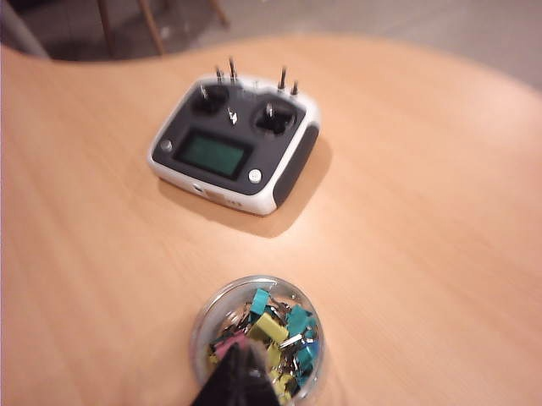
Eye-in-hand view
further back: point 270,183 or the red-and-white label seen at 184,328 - no red-and-white label in view
depth order point 415,321 vs point 73,28 - farther - point 73,28
jar in frame - yes
pixel of the white-and-black remote controller - 238,144
Distance (the coloured clips seen at 279,325, point 92,198) - 292 millimeters
